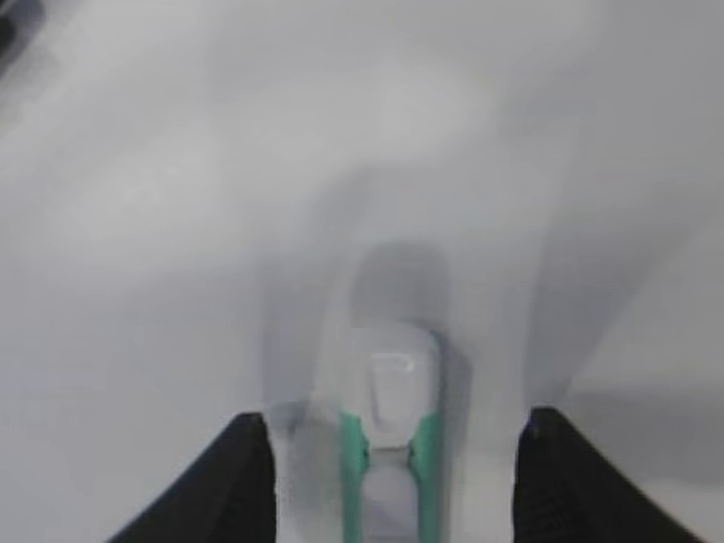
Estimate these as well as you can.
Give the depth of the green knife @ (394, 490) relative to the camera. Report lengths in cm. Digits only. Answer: 12.0
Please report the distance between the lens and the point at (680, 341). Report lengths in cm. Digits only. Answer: 12.6
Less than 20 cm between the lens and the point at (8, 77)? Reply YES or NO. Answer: YES
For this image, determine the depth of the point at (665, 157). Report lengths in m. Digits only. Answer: 0.119
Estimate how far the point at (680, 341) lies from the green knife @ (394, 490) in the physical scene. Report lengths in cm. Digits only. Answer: 5.3
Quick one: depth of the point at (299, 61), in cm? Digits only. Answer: 11.6
